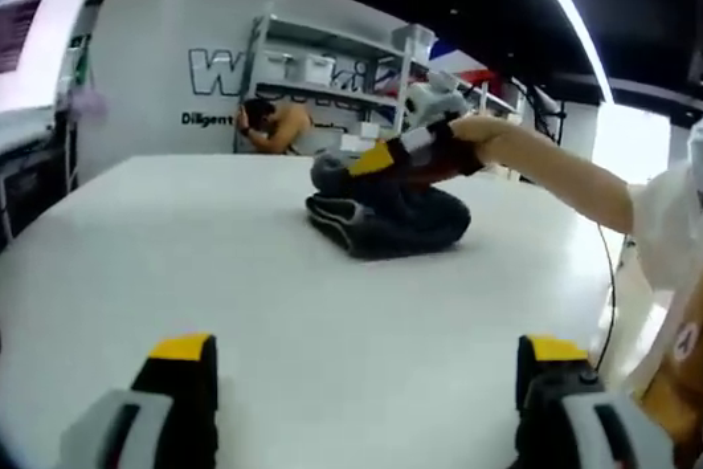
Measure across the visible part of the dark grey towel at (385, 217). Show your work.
Actual size ≈ 19.4 cm
Edge pixels: (316, 189), (451, 245)
Size in the image = √((451 − 316)² + (245 − 189)²) = 146 px
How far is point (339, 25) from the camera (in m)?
2.606
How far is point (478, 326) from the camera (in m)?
0.196
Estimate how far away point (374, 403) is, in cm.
11.9
